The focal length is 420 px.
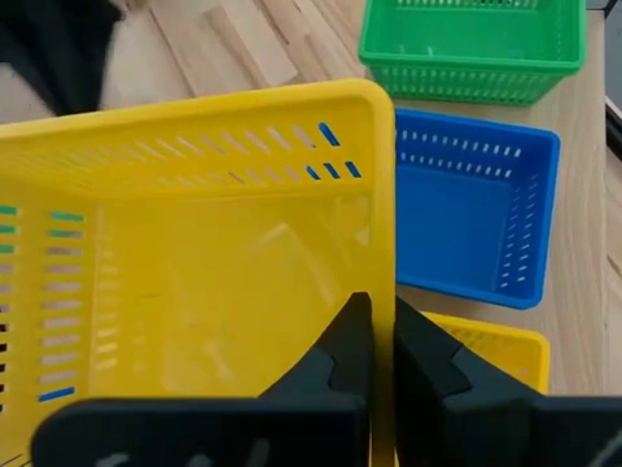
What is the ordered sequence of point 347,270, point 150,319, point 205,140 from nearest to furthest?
point 205,140 → point 347,270 → point 150,319

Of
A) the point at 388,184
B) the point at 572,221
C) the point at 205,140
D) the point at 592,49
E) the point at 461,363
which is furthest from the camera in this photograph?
the point at 592,49

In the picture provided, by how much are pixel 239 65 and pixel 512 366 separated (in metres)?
0.513

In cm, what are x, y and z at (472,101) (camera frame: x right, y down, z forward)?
(13.0, -10.6, 33.1)

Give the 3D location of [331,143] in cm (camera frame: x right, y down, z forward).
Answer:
(0.6, -2.5, 11.6)

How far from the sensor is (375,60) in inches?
11.65

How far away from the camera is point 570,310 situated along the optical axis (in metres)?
0.277

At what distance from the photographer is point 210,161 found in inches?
5.24

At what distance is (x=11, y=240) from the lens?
0.155 metres

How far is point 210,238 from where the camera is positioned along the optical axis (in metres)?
0.161

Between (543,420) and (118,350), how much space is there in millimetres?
171

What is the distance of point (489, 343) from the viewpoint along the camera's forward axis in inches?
9.04

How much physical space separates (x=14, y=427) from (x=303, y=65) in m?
0.511

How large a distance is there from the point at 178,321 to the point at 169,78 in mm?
522

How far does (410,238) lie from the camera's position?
0.306 metres

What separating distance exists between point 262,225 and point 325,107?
0.065 meters

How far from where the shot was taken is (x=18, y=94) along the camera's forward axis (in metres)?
0.647

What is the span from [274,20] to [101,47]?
38.4 cm

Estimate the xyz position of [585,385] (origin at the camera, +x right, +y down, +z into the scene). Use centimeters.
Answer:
(18.0, 10.0, 26.2)

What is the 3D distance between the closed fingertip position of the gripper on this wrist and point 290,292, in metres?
0.048

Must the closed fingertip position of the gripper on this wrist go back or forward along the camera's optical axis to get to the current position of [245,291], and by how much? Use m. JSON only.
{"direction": "forward", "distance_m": 0.047}

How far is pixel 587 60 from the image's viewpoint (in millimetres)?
332

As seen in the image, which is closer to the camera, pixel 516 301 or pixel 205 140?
pixel 205 140

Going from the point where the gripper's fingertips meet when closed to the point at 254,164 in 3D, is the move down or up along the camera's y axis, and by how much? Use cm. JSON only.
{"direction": "up", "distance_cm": 4.1}

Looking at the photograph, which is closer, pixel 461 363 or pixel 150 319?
pixel 461 363

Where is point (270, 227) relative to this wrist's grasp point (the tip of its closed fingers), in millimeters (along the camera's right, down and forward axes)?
(-32, -21, 45)
